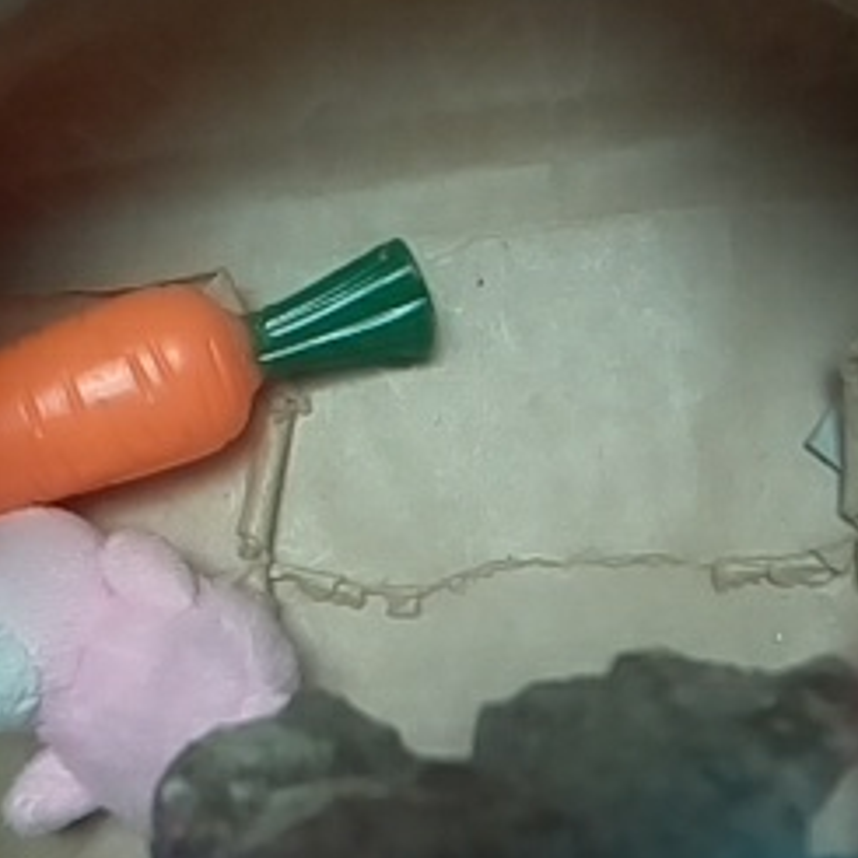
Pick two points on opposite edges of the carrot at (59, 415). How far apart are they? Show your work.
Actual span: about 2.6 cm
Opposite edges: (34, 339), (85, 492)
Span in the image = sqrt((85 - 34)^2 + (492 - 339)^2) = 161 px
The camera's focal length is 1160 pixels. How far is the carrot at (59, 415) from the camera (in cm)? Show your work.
Depth = focal length * actual span / span in the image = 1160 * 2.6 / 161 = 18.7 cm
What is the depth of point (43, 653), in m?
0.178
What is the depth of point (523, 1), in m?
0.185
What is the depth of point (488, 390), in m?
0.205
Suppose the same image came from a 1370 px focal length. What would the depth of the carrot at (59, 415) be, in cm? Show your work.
Depth = focal length * actual span / span in the image = 1370 * 2.6 / 161 = 22.1 cm
